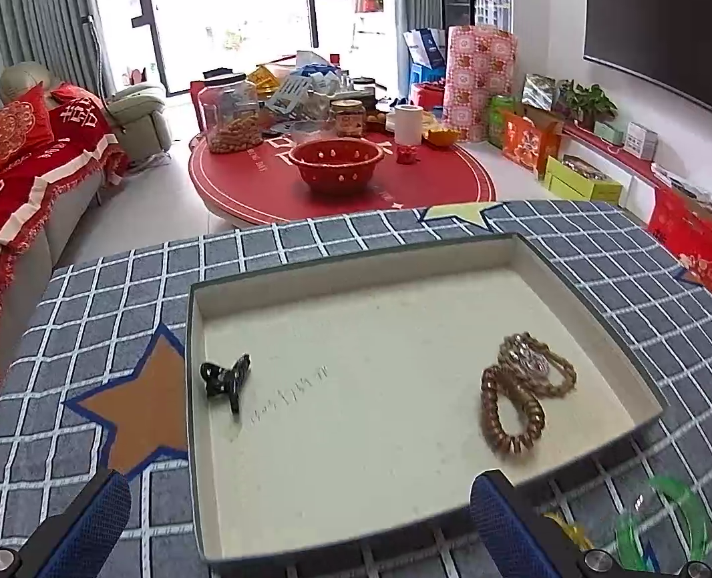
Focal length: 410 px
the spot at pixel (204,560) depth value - 13.8cm
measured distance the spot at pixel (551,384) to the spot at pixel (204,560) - 23.5cm
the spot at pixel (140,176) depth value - 216.1cm
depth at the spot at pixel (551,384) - 25.4cm
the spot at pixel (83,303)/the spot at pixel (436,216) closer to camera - The spot at pixel (83,303)
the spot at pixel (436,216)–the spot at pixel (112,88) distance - 313.5cm
